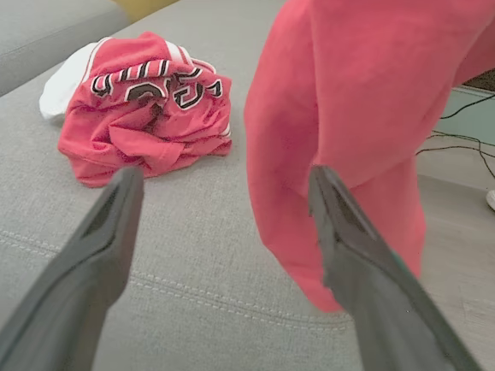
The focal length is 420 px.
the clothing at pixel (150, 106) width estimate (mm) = 170
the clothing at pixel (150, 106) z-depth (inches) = 16
